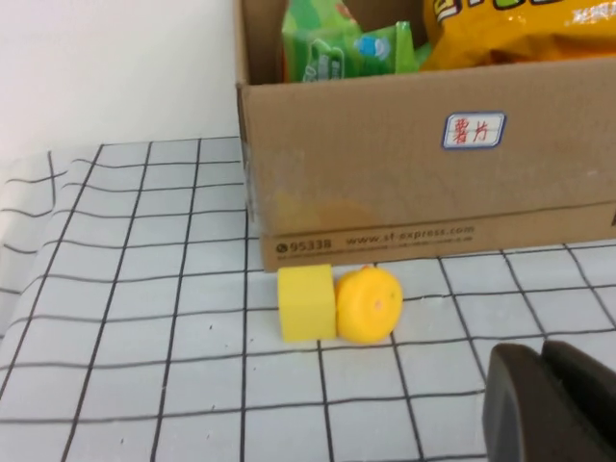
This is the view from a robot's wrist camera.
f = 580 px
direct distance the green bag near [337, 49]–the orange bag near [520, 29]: 11.5 cm
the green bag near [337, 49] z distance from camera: 37.5 cm
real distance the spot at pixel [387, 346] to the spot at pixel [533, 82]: 18.5 cm
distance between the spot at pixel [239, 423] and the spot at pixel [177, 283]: 13.3 cm
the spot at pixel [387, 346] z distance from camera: 37.6 cm
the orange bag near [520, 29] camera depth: 36.8 cm
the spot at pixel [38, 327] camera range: 39.7 cm
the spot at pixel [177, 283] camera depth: 43.1 cm
